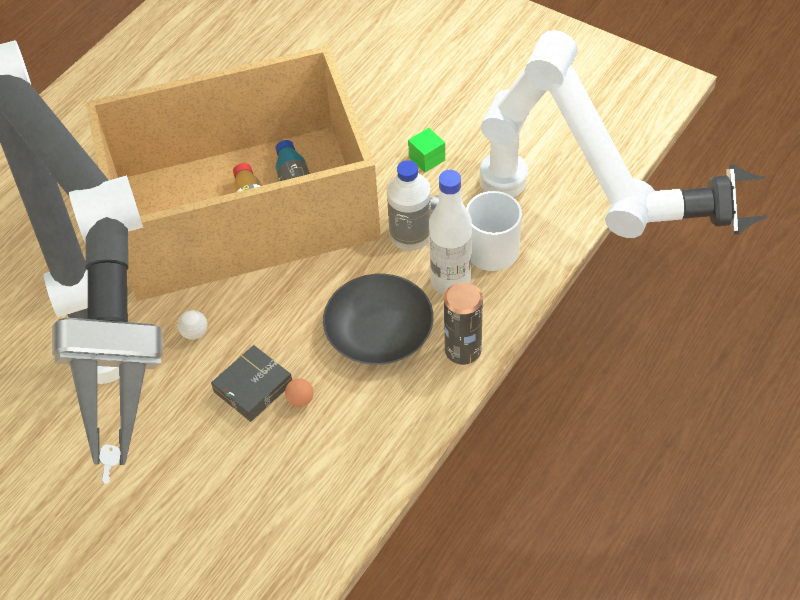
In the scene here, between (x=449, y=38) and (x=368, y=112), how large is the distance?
0.22 m

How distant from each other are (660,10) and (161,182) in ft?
6.11

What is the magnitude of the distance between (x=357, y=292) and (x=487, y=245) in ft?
0.67

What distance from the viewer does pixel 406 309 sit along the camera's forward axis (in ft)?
6.14

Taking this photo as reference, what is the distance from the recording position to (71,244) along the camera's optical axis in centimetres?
164.2

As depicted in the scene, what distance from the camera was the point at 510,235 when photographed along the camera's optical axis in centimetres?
185.8

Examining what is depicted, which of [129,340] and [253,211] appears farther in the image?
[253,211]

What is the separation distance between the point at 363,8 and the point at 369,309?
0.66 meters

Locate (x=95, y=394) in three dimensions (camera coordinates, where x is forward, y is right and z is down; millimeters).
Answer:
(1363, -325, 101)

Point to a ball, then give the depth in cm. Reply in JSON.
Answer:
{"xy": [299, 392], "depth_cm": 176.0}

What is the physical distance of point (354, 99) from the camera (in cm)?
213.5

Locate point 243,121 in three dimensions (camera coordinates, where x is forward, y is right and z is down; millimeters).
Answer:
(2027, -249, -284)

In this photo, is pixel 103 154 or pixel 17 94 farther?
pixel 103 154

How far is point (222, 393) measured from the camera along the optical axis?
1.78m

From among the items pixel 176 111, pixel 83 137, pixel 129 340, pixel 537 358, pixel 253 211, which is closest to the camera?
pixel 129 340

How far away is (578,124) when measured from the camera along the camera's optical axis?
5.796 ft

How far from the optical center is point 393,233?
1.93m

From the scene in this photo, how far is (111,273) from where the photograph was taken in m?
1.40

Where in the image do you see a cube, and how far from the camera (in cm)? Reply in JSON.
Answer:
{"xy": [427, 149], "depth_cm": 200.7}
